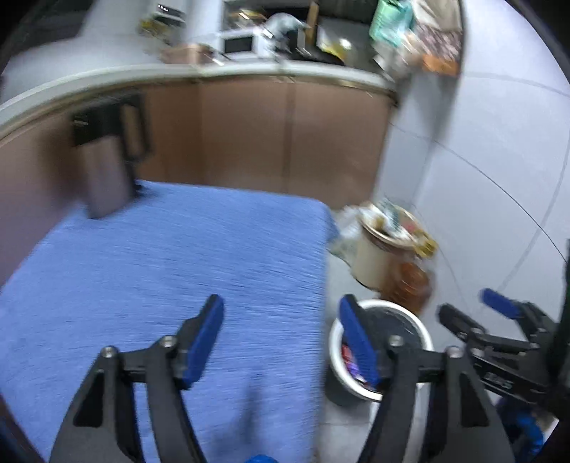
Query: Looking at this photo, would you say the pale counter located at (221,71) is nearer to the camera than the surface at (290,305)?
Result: no
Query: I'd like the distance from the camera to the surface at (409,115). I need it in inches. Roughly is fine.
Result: 24 in
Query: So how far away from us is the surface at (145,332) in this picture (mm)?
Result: 190 mm
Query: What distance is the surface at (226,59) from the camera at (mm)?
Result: 815 mm
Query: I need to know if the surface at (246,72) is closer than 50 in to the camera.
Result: yes
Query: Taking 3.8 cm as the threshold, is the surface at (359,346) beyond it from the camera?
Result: yes
